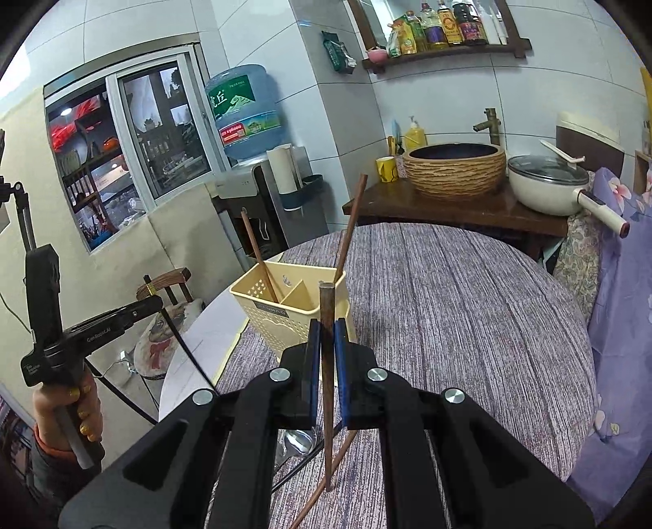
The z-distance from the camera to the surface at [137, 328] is 827 millimetres.
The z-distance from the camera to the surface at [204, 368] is 401 millimetres.
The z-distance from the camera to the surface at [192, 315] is 763 millimetres.
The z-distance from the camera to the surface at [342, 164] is 923 millimetres.
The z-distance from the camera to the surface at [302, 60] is 708 millimetres.
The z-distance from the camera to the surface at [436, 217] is 707 millimetres.
